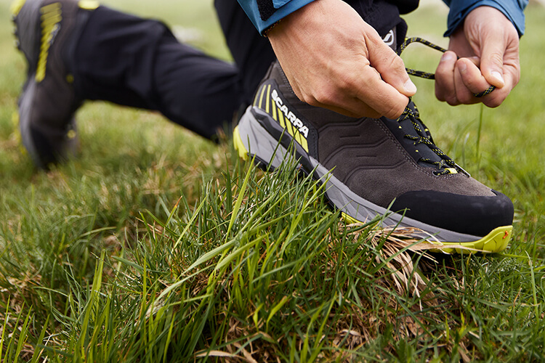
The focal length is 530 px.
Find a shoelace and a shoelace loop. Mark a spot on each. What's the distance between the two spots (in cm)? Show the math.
Shoelace: pixel (416, 120), depth ≈ 53.0 cm
Shoelace loop: pixel (433, 75), depth ≈ 53.6 cm
Difference across the image ≈ 5.0 cm
Depth difference = 53.6 − 53.0 = 0.6 cm
Total distance = √(difference across the image² + depth difference²) = √(5.0² + 0.6²) = 5.0 cm
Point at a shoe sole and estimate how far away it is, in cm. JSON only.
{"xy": [346, 197], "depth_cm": 50.8}
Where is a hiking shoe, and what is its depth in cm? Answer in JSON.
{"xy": [375, 168], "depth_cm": 50.6}
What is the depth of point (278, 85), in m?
0.565
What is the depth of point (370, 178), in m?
0.502
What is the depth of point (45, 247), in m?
0.523
